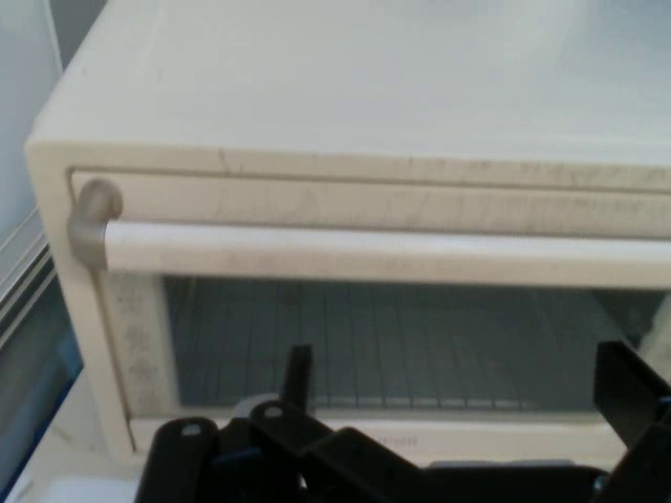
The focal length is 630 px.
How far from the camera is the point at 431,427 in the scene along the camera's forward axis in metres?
0.466

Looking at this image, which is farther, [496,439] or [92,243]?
[496,439]

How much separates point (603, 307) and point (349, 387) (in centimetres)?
18.8

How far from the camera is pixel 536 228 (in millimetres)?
363

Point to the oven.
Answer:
[347, 94]

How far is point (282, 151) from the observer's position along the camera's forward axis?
1.089 ft

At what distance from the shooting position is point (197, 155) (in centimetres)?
33.1

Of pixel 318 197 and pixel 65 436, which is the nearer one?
pixel 318 197

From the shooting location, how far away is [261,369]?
46.1 centimetres

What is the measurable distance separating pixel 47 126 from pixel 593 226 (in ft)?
0.993

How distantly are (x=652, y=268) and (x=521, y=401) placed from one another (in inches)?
6.63

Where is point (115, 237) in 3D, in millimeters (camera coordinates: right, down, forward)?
(-112, -7, 324)

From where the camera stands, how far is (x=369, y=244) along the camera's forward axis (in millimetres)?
341

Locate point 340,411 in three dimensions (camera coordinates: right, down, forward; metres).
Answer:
(0.003, 0.119, 0.470)

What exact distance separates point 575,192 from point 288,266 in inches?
6.37

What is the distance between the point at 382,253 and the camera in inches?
13.44

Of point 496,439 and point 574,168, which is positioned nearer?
point 574,168

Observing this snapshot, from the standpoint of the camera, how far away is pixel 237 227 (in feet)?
1.117
